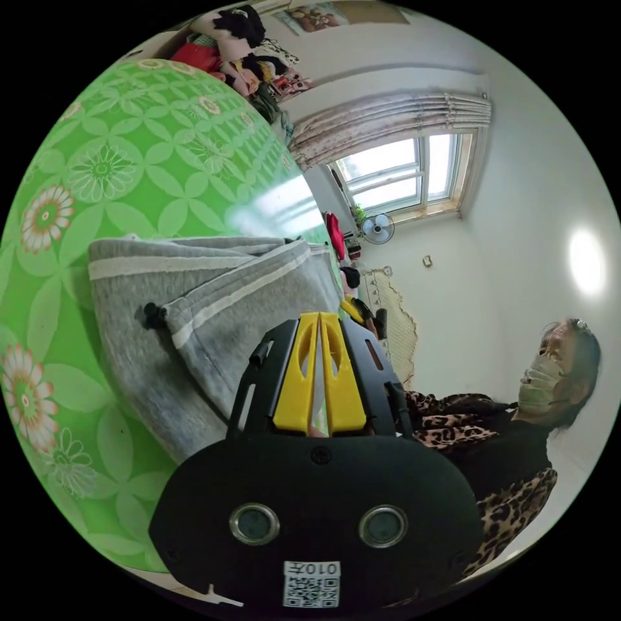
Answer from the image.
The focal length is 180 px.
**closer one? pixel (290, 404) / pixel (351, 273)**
Pixel (290, 404)

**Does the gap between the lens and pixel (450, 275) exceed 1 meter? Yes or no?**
Yes

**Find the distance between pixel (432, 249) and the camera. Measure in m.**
3.10 meters

